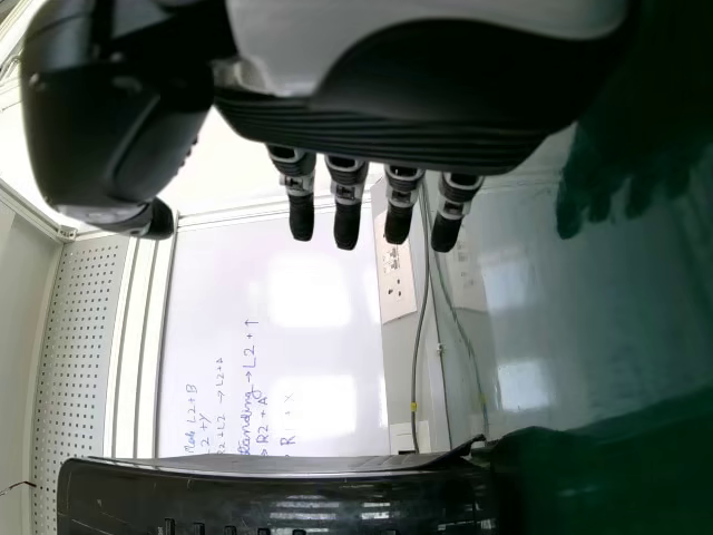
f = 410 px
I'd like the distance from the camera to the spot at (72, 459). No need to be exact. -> Around 7 inches.
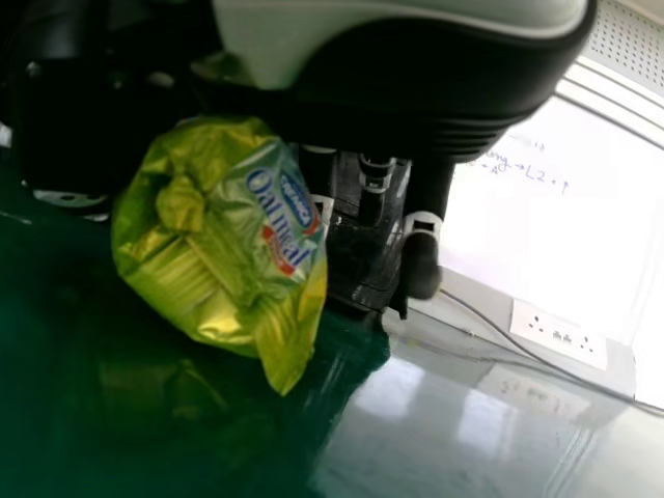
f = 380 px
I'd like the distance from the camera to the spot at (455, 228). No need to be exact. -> Around 30 inches.
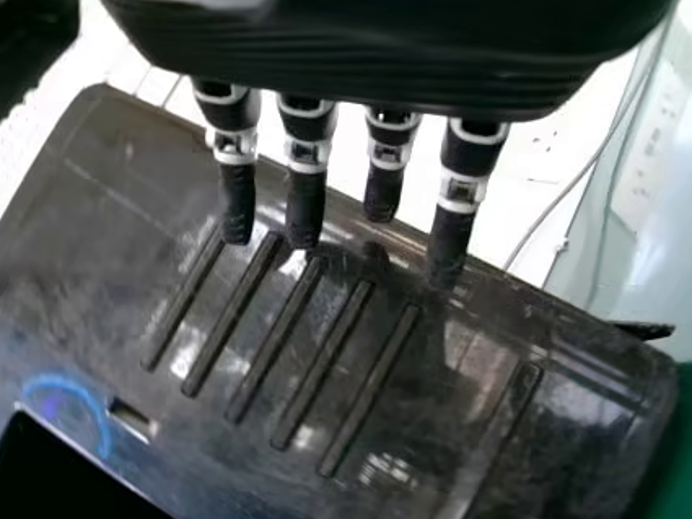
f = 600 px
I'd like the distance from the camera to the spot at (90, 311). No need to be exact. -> Around 8 inches.
